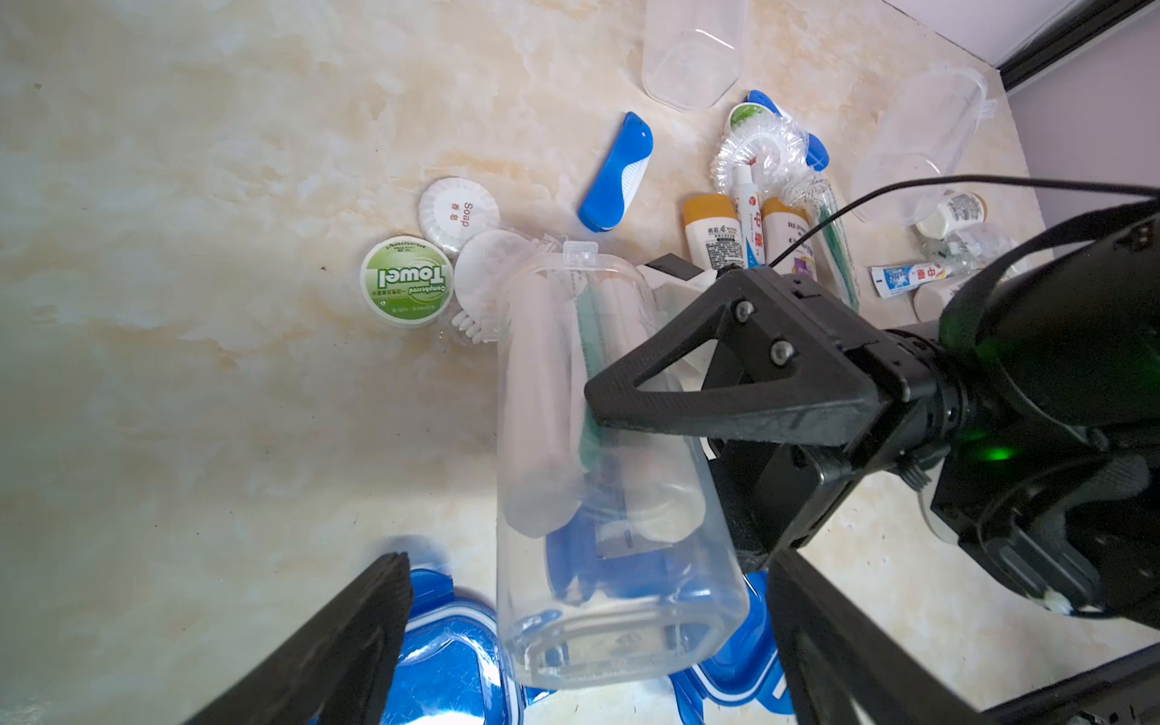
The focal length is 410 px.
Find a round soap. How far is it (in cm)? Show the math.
Location: (458, 213)
Opposite edges: (423, 233), (487, 190)
Size in the image = √((487 - 423)² + (233 - 190)²) = 77 px
True size ≈ 4.6 cm
Depth = focal length · true size / size in the image = 410 · 4.6 / 77 = 24.5 cm
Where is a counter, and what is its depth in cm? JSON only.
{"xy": [189, 377], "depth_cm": 17.9}
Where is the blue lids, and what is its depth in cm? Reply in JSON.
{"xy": [438, 660], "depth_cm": 18.9}
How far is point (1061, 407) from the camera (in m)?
0.14
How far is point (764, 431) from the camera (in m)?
0.12
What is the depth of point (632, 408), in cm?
12.4
